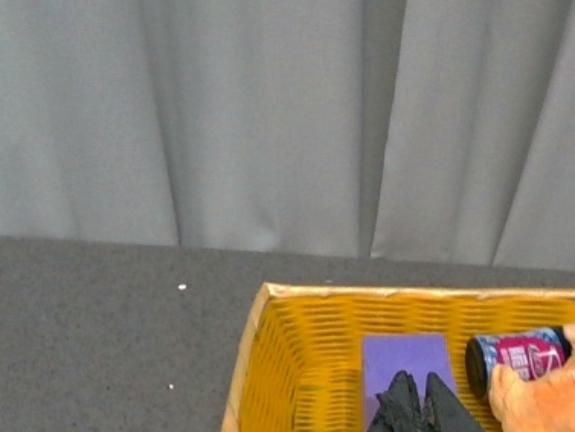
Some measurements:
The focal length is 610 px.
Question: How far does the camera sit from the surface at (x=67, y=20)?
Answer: About 529 mm.

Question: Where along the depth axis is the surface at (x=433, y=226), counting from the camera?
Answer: About 584 mm.

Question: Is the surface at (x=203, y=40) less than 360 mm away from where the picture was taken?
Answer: No.

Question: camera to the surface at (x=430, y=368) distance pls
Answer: About 381 mm.

